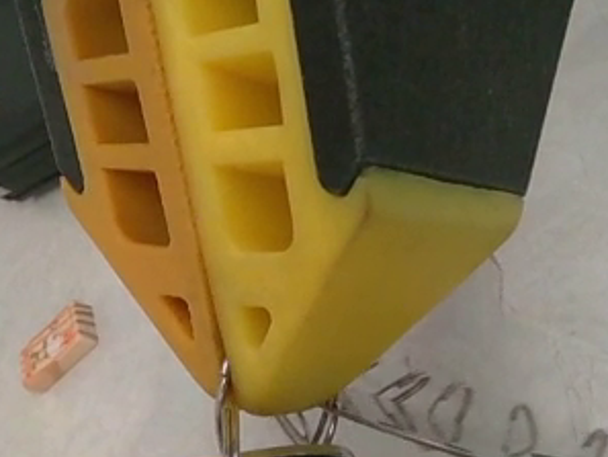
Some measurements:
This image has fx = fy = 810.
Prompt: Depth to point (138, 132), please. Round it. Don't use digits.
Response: ten centimetres

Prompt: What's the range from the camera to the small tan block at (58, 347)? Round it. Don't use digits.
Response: forty-eight centimetres

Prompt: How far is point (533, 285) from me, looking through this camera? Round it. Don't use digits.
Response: thirty-one centimetres

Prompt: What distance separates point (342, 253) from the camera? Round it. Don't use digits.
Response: eight centimetres

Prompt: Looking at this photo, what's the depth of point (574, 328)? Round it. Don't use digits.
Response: thirty centimetres

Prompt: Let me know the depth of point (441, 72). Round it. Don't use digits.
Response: nine centimetres

